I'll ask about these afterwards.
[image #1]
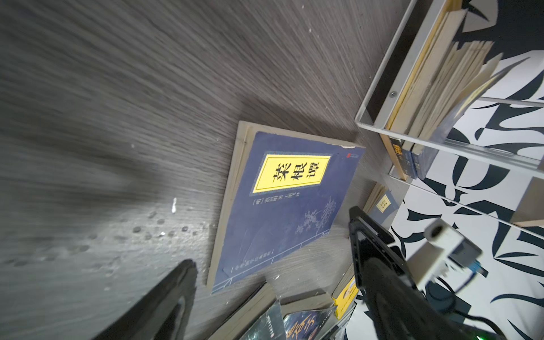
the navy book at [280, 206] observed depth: 17.3 centimetres
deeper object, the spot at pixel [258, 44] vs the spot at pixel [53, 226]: the spot at pixel [258, 44]
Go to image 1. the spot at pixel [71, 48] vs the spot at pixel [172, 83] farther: the spot at pixel [172, 83]
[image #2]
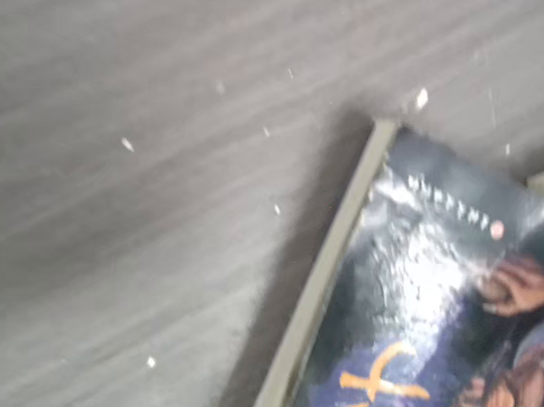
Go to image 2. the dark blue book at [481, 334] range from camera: 17.7 centimetres
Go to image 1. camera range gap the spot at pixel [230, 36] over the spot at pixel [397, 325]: 2.9 centimetres
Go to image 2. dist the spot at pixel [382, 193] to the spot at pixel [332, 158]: 2.7 centimetres
